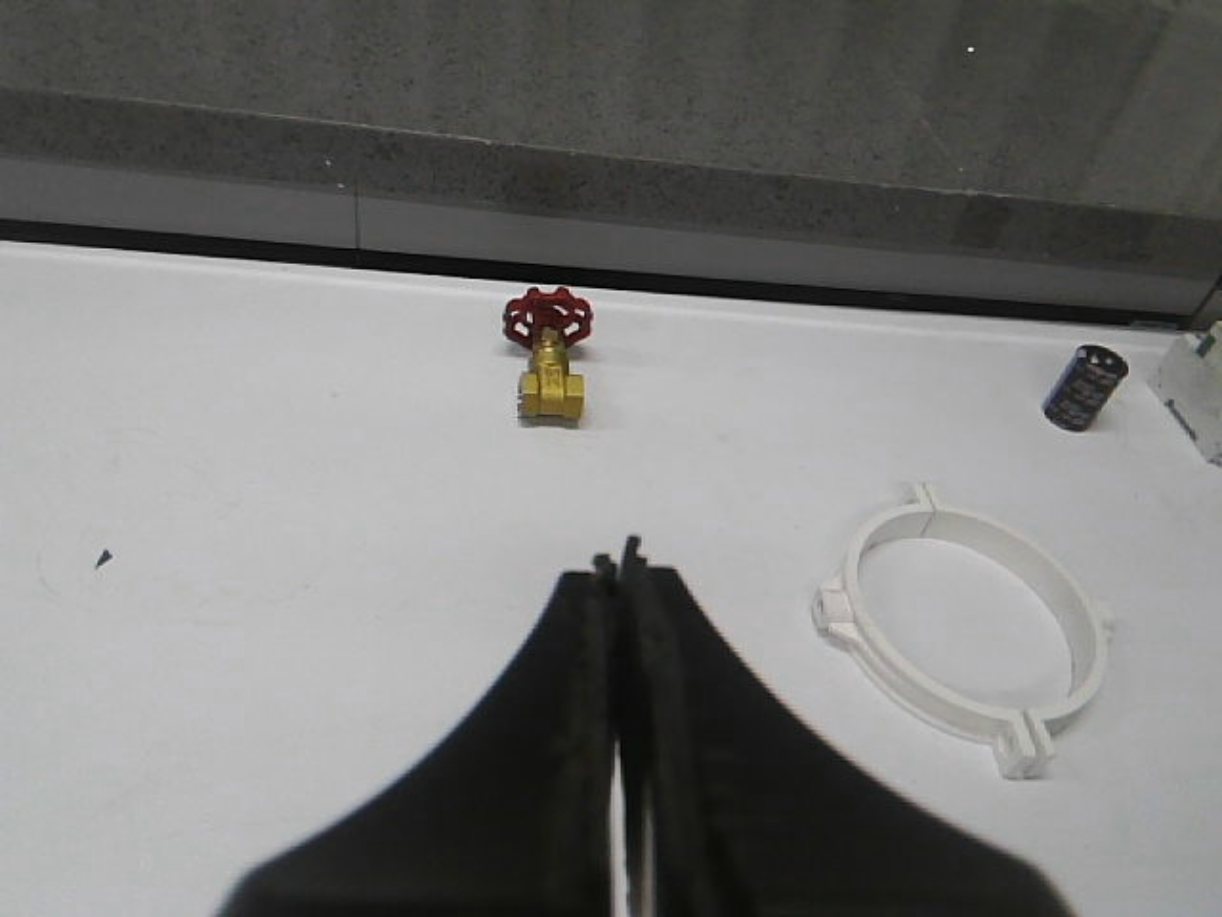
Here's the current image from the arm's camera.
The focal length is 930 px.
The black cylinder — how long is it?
around 0.054 metres

